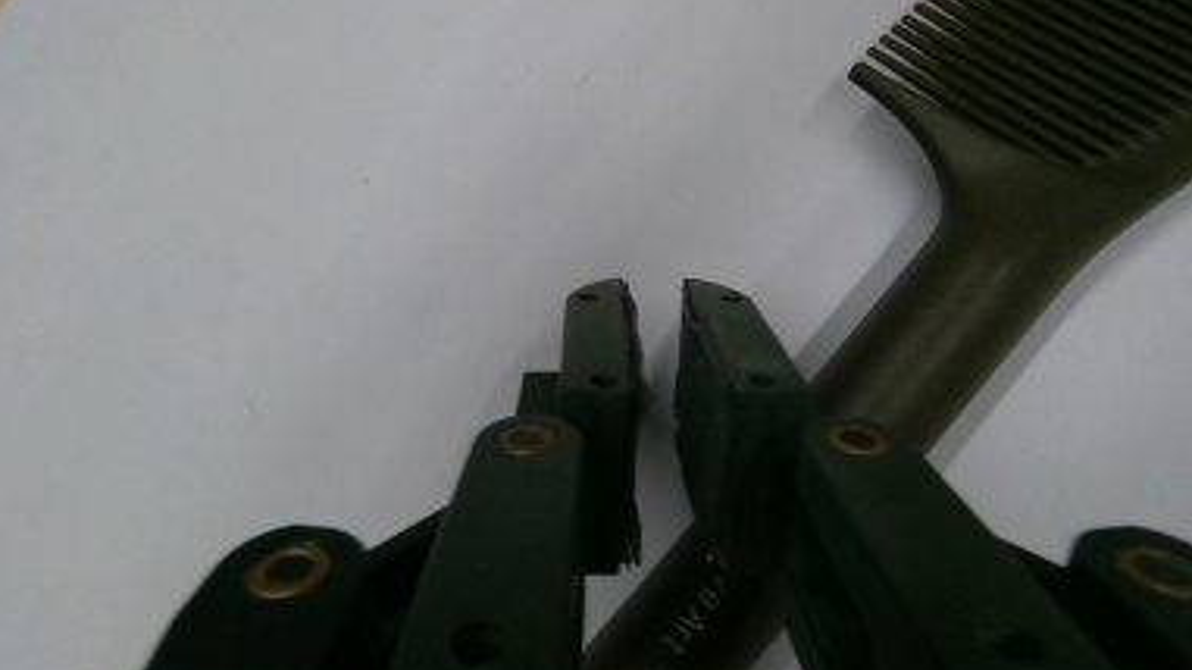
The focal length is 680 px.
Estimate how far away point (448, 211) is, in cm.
13.0
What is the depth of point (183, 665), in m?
0.048
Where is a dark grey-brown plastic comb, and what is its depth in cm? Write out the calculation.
Pixel: (1068, 79)
Opposite edges: (894, 30), (1103, 246)
Size in pixels = √((1103 - 894)² + (246 - 30)²) = 301 px
True size ≈ 4.7 cm
Depth = focal length × true size / size in pixels = 680 × 4.7 / 301 = 10.6 cm
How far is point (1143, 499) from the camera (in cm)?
9.5
